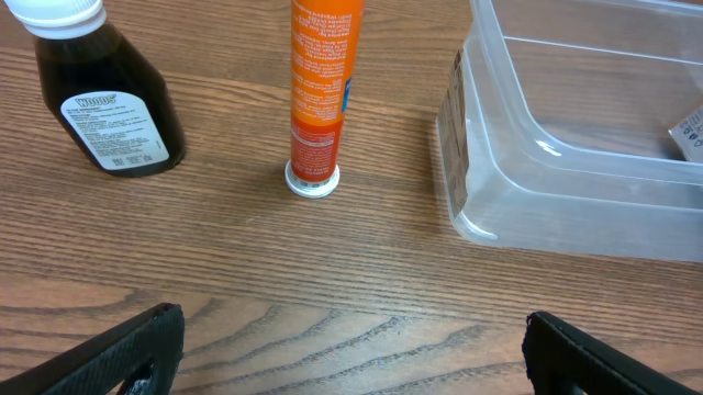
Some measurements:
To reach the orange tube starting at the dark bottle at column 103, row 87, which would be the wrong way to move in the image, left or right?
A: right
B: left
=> B
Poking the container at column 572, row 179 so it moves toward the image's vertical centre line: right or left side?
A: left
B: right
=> B
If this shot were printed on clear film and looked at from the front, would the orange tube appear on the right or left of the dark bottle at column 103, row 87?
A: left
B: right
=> B
